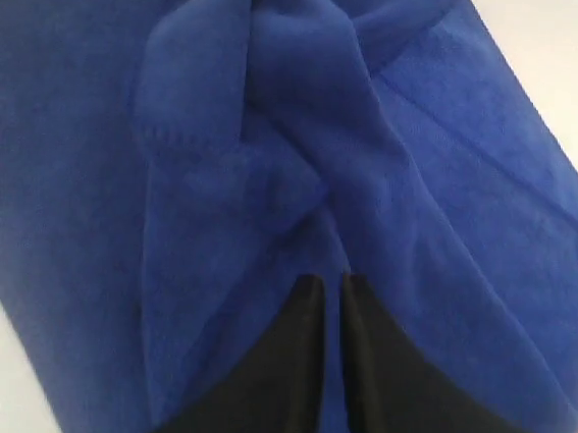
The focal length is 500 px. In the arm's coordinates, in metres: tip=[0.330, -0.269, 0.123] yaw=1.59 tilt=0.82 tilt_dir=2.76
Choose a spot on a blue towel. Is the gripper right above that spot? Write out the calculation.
Blue towel: at (320, 115)
Spot straight below the gripper: (240, 336)
Gap right in the picture ≈ 0.030 m
Gap up in the picture ≈ 0.099 m
Picture right, in the arm's axes = (cos(yaw), sin(yaw)) = (cos(1.59), sin(1.59)) = (-0.019, 1.000)
Picture up, in the arm's axes = (-sin(yaw), cos(yaw)) = (-1.000, -0.019)
Move = gap right × picture right + gap up × picture up = 0.030 × (-0.019, 1.000) + 0.099 × (-1.000, -0.019) = (-0.100, 0.028) m
New position = tip + move = (0.330, -0.269) + (-0.100, 0.028) = (0.230, -0.241) m
Distance to move = √((-0.100)² + 0.028²) = 0.104 m
Lined up (within 0.02 m)? 0.104 ≥ 0.02, so no
